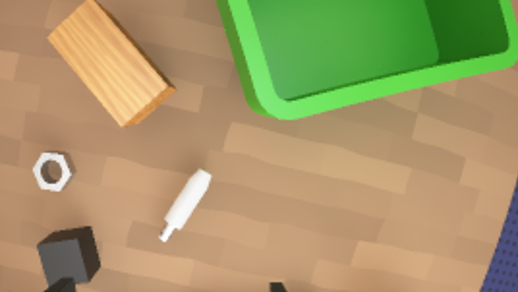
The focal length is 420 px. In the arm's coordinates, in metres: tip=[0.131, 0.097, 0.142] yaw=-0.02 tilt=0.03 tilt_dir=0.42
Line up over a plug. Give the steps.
Plug: at (186, 204)
Going straight down, the gripper lands at: (187, 224)
Offset right in the image ≈ 0.001 m
Offset up in the image ≈ 0.013 m
Image right, in the arm's axes = (cos(yaw), sin(yaw)) = (cos(-0.02), sin(-0.02)) = (1.000, -0.020)
Image up, in the arm's axes = (-sin(yaw), cos(yaw)) = (0.020, 1.000)
Move = offset right × image right + offset up × image up = 0.001 × (1.000, -0.020) + 0.013 × (0.020, 1.000) = (0.001, 0.013) m
New position = tip + move = (0.131, 0.097) + (0.001, 0.013) = (0.132, 0.110) m
Distance to move = √(0.001² + 0.013²) = 0.013 m
Lined up already (within 0.02 m)? 0.013 < 0.02, so yes
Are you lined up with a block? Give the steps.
Block: at (70, 256)
Going straight down, the gripper lands at: (187, 224)
Offset right in the image ≈ -0.058 m
Offset up in the image ≈ -0.010 m
Image right, in the arm's axes = (cos(yaw), sin(yaw)) = (cos(-0.02), sin(-0.02)) = (1.000, -0.020)
Image up, in the arm's axes = (-sin(yaw), cos(yaw)) = (0.020, 1.000)
Move = offset right × image right + offset up × image up = -0.058 × (1.000, -0.020) + (-0.010) × (0.020, 1.000) = (-0.058, -0.009) m
New position = tip + move = (0.131, 0.097) + (-0.058, -0.009) = (0.073, 0.088) m
Distance to move = √((-0.058)² + (-0.009)²) = 0.059 m
Lined up (within 0.02 m)? 0.059 ≥ 0.02, so no
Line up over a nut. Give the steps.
Nut: at (45, 175)
Going straight down, the gripper lands at: (187, 224)
Offset right in the image ≈ -0.076 m
Offset up in the image ≈ 0.027 m
Image right, in the arm's axes = (cos(yaw), sin(yaw)) = (cos(-0.02), sin(-0.02)) = (1.000, -0.020)
Image up, in the arm's axes = (-sin(yaw), cos(yaw)) = (0.020, 1.000)
Move = offset right × image right + offset up × image up = -0.076 × (1.000, -0.020) + 0.027 × (0.020, 1.000) = (-0.075, 0.029) m
New position = tip + move = (0.131, 0.097) + (-0.075, 0.029) = (0.056, 0.126) m
Distance to move = √((-0.075)² + 0.029²) = 0.080 m
Lined up already (within 0.02 m)? 0.080 ≥ 0.02, so no
